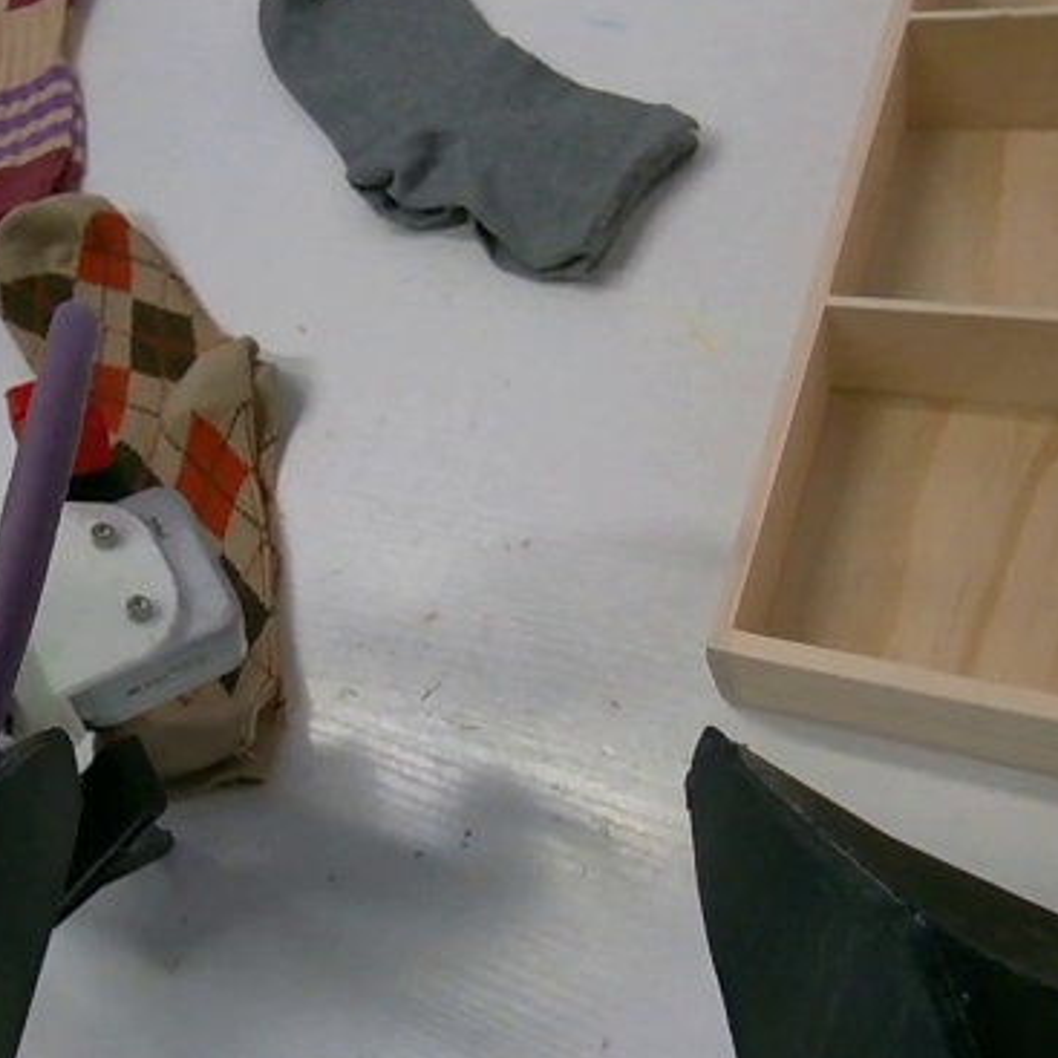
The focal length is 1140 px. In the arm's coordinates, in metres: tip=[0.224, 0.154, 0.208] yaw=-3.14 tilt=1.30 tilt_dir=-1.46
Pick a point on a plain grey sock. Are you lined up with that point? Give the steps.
Plain grey sock: at (448, 122)
Spot straight below the gripper: (675, 952)
Gap right in the picture ≈ -0.063 m
Gap up in the picture ≈ 0.334 m
Picture right, in the arm's axes = (cos(yaw), sin(yaw)) = (cos(-3.14), sin(-3.14)) = (-1.000, -0.002)
Picture up, in the arm's axes = (-sin(yaw), cos(yaw)) = (0.002, -1.000)
Move = gap right · picture right + gap up · picture up = -0.063 · (-1.000, -0.002) + 0.334 · (0.002, -1.000) = (0.064, -0.334) m
Target = tip + move = (0.224, 0.154) + (0.064, -0.334) = (0.288, -0.180) m
Length of the move = √(0.064² + (-0.334)²) = 0.340 m
Lined up (within 0.02 m)? 0.340 ≥ 0.02, so no
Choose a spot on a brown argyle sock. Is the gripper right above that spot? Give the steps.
Brown argyle sock: at (180, 396)
Spot straight below the gripper: (675, 952)
Gap right in the picture ≈ -0.175 m
Gap up in the picture ≈ 0.219 m
Picture right, in the arm's axes = (cos(yaw), sin(yaw)) = (cos(-3.14), sin(-3.14)) = (-1.000, -0.002)
Picture up, in the arm's axes = (-sin(yaw), cos(yaw)) = (0.002, -1.000)
Move = gap right · picture right + gap up · picture up = -0.175 · (-1.000, -0.002) + 0.219 · (0.002, -1.000) = (0.175, -0.219) m
Target = tip + move = (0.224, 0.154) + (0.175, -0.219) = (0.399, -0.065) m
Length of the move = √(0.175² + (-0.219)²) = 0.280 m
Lined up (within 0.02 m)? 0.280 ≥ 0.02, so no
